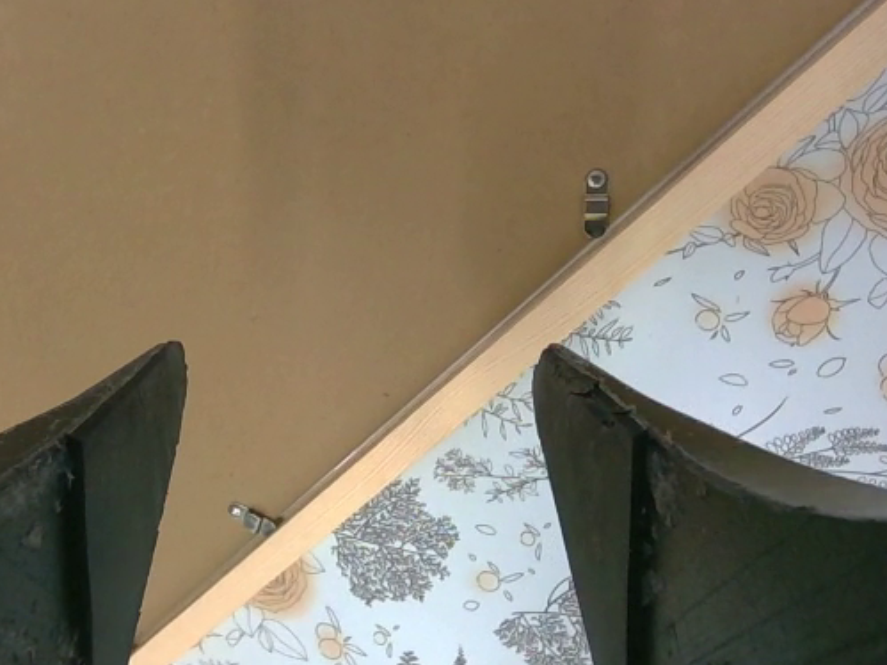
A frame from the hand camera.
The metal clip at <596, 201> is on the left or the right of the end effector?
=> right
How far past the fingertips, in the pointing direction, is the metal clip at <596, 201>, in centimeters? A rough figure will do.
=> approx. 10 cm
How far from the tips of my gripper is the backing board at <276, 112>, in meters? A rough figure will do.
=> approx. 0.16 m
